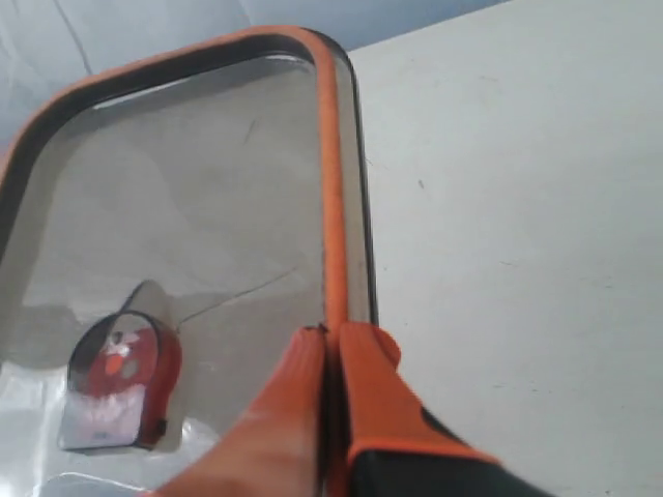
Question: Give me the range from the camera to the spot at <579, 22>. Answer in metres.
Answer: Approximately 0.454 metres

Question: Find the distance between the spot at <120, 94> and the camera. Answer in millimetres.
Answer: Approximately 246 millimetres

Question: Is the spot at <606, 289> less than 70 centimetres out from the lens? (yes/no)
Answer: Yes

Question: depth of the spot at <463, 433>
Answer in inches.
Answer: Approximately 12.4 inches

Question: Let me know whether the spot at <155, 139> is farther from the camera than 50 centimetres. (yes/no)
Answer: No

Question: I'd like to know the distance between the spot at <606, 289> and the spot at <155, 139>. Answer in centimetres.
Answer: Approximately 28.8 centimetres

